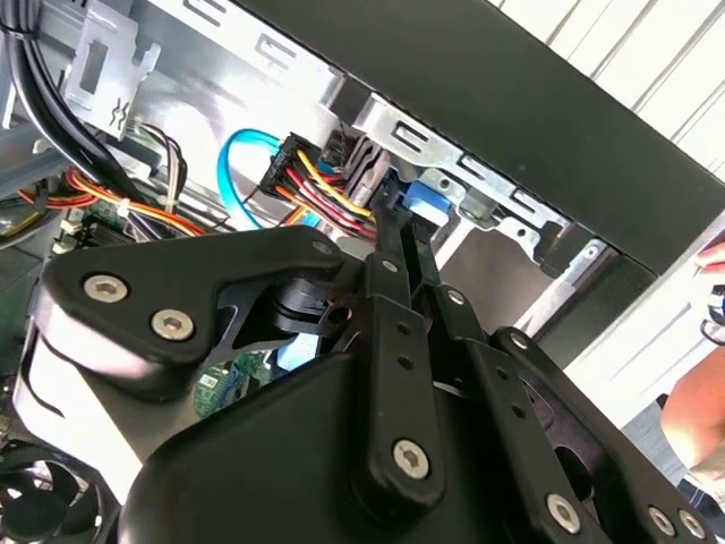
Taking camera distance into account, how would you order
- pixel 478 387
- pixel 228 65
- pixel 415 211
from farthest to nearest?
pixel 228 65 > pixel 415 211 > pixel 478 387

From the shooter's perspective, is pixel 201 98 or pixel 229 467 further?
pixel 201 98

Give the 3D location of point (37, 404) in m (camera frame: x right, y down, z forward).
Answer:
(-0.056, 0.023, 0.077)

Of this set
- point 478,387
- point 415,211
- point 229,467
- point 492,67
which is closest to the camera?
point 229,467

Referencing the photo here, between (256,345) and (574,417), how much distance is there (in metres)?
0.076

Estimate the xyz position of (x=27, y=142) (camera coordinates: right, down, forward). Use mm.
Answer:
(-173, -66, 229)

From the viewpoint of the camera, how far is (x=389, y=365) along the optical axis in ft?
0.265

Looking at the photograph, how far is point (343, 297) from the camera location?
11.3cm

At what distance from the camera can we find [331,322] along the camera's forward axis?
0.375 feet

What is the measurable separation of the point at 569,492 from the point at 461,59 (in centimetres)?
11.1

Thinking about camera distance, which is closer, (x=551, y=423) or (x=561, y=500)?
(x=561, y=500)

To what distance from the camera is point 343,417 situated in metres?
0.074

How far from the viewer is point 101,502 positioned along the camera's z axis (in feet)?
1.169

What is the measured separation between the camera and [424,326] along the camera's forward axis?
9.8cm

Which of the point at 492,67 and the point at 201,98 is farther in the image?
the point at 201,98

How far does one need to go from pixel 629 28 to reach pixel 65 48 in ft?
1.154

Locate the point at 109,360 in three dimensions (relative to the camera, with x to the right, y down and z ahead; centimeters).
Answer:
(-3.8, 1.4, 6.7)

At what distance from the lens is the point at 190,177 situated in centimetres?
32.1

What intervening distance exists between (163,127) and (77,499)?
0.967ft

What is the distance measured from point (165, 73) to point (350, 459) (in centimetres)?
29.7

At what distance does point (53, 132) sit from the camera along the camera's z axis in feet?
0.622

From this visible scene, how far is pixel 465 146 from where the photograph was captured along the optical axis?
0.453ft
